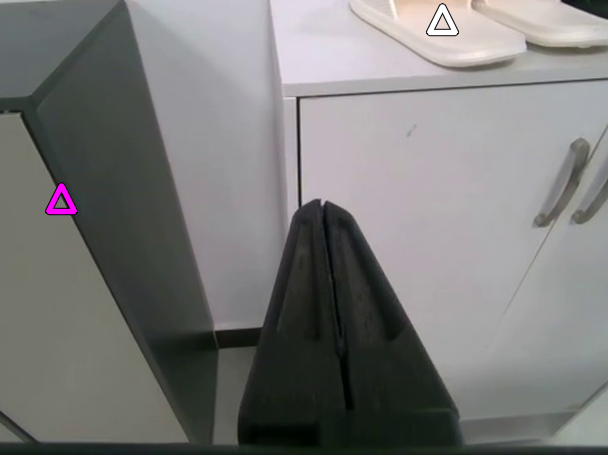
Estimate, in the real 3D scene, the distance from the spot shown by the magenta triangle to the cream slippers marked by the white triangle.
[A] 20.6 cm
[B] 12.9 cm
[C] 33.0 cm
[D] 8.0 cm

C

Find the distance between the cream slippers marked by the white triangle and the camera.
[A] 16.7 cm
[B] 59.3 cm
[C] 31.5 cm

C

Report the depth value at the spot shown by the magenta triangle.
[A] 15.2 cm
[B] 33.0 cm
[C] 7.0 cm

B

